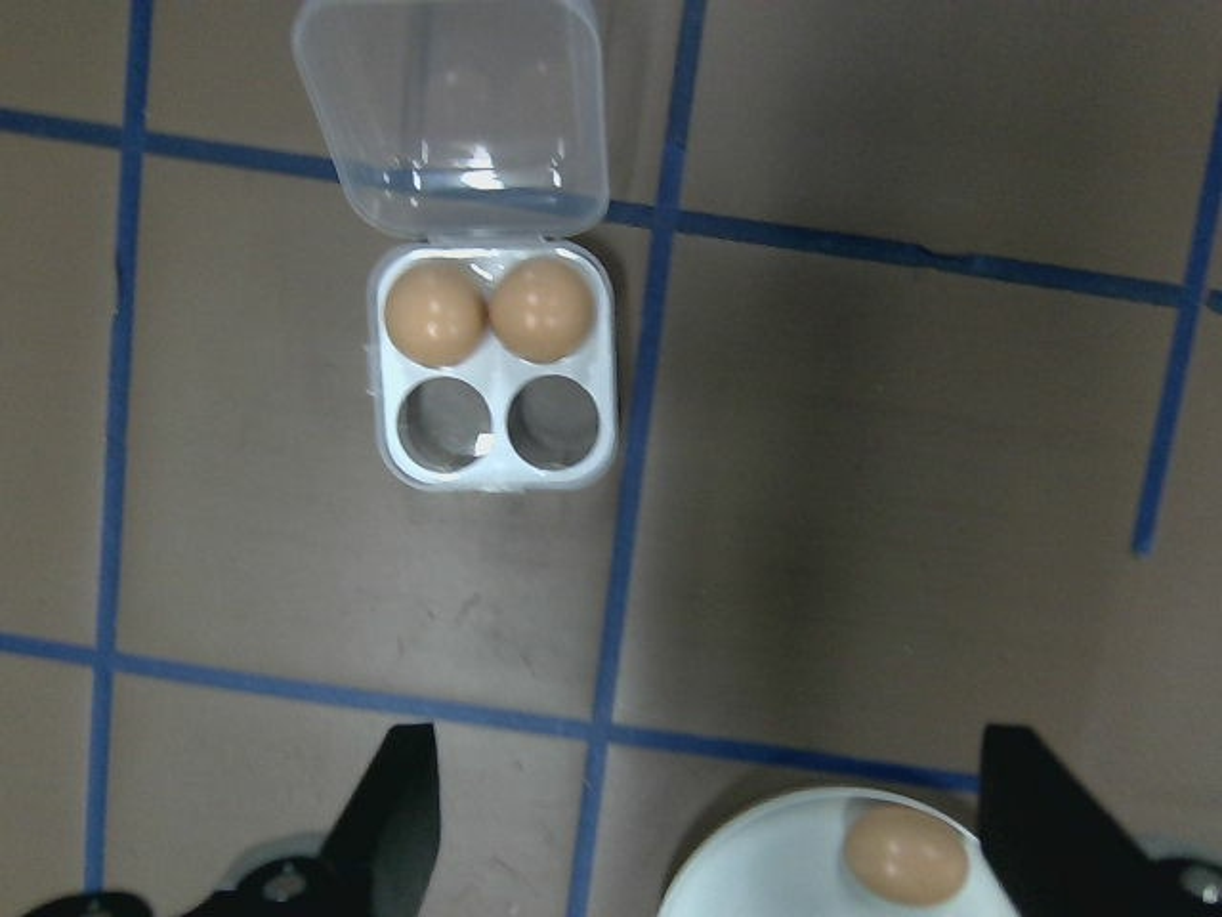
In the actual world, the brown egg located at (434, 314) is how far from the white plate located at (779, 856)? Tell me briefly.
They're about 30.1 cm apart.
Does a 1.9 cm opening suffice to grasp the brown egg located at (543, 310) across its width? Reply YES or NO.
NO
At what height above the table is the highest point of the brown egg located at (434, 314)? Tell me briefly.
Its top is 5.8 cm up.
